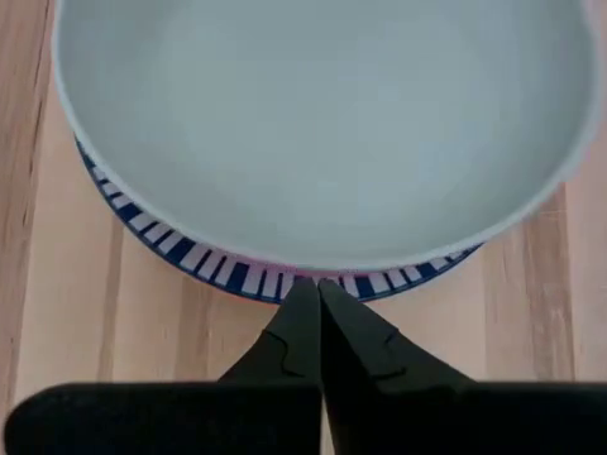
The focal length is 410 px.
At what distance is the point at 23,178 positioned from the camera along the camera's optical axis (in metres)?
0.194

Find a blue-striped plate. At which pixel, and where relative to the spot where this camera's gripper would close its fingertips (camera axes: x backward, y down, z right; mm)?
[200,263], offset (-56, -4, -47)

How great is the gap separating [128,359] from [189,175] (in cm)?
9.2

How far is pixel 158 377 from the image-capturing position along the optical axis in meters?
0.188

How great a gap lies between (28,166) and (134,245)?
0.067 m

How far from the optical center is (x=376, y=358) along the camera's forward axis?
2.61 inches

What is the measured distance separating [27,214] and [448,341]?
214mm

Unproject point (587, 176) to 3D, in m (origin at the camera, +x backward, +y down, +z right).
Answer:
(-0.220, -0.027, 0.148)

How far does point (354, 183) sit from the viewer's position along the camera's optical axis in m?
0.184

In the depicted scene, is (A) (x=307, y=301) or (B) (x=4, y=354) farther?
(B) (x=4, y=354)

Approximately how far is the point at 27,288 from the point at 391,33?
0.212 meters

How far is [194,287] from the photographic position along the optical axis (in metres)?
0.195

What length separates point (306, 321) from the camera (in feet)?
0.259

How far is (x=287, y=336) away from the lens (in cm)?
7.3

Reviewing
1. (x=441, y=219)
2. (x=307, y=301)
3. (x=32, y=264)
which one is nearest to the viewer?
(x=307, y=301)

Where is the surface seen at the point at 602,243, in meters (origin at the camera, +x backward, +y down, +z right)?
(-0.216, 0.008, 0.153)

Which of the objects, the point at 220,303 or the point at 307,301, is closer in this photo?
the point at 307,301

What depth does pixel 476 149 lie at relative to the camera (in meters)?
0.181
